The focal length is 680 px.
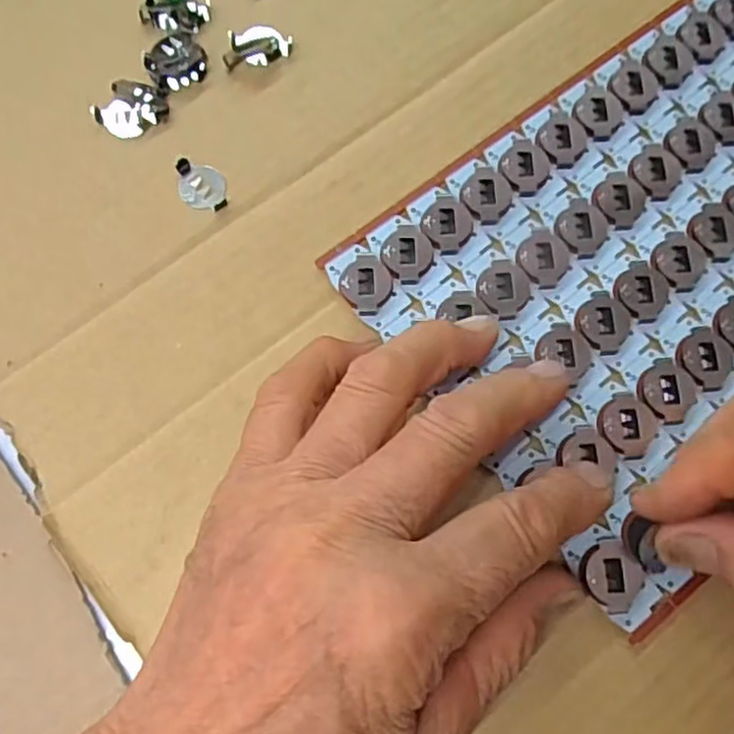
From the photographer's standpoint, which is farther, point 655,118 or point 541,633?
point 655,118

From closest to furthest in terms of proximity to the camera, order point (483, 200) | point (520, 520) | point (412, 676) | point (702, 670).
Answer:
1. point (412, 676)
2. point (520, 520)
3. point (702, 670)
4. point (483, 200)

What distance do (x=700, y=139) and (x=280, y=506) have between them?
199mm

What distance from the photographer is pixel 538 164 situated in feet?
0.793

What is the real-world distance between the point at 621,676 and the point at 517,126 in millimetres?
186

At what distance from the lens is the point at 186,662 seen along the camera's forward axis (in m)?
0.161

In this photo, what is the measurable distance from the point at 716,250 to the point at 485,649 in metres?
0.156

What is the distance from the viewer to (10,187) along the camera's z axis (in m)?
0.242

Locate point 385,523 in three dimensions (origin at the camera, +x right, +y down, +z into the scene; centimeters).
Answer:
(0.4, 3.6, 15.8)

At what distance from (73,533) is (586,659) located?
0.527 ft

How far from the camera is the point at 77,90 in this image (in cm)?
25.1

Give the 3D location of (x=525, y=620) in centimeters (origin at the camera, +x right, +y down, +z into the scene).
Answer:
(4.3, 6.8, 18.4)

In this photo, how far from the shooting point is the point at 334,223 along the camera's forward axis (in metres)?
0.240

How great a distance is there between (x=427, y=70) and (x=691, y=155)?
101 millimetres

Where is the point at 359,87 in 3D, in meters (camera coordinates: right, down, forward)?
(-0.003, -0.106, 0.258)

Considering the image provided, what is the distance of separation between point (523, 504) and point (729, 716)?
100mm

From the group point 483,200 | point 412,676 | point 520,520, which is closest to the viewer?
point 412,676

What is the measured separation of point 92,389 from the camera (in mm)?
223

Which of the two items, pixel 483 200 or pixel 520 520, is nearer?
pixel 520 520

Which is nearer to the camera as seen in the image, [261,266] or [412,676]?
[412,676]

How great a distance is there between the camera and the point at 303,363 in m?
0.202

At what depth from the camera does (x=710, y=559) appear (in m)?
0.187

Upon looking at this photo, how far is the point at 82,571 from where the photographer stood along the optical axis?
20.8 centimetres
